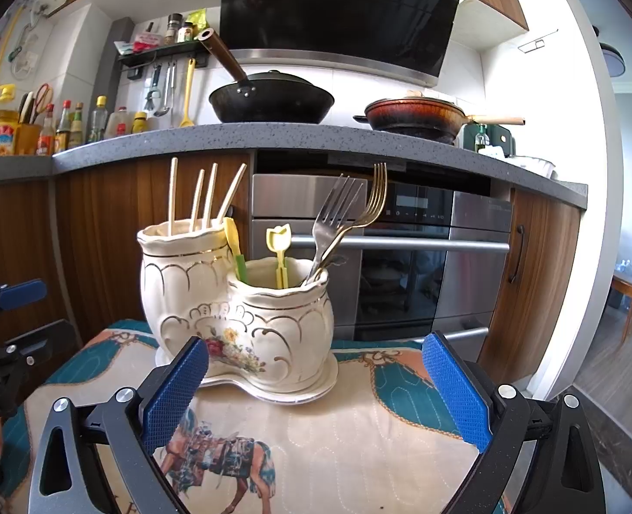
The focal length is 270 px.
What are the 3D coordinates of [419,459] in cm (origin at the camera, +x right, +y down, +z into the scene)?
(7.9, 15.4, 14.9)

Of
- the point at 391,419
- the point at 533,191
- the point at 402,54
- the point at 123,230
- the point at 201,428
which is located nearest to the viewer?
the point at 201,428

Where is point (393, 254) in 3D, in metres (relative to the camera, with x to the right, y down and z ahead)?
(0.148, -0.004, 0.496)

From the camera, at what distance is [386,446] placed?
6.54 inches

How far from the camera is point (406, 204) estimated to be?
1.564 feet

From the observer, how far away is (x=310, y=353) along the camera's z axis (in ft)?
0.64

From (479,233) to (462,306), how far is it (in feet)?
0.57

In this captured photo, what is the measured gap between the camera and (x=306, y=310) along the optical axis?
189mm

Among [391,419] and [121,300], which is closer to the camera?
[391,419]

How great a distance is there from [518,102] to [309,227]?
3.635ft

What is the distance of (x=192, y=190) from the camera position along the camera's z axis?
41.4cm

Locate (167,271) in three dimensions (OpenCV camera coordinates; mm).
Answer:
(-111, 11, 178)

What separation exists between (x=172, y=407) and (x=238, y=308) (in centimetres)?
11.8

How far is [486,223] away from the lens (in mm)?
510

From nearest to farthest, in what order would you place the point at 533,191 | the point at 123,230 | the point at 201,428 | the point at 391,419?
the point at 201,428 < the point at 391,419 < the point at 123,230 < the point at 533,191

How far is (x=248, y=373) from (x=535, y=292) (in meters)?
0.81

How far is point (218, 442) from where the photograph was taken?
0.533ft

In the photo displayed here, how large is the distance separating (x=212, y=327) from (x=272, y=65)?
3.409 ft

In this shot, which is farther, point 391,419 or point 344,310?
point 344,310

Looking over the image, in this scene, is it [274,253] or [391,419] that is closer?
[391,419]

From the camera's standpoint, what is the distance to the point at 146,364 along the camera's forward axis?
9.29 inches

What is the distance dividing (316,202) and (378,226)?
0.12 meters

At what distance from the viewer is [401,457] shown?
15.4 centimetres
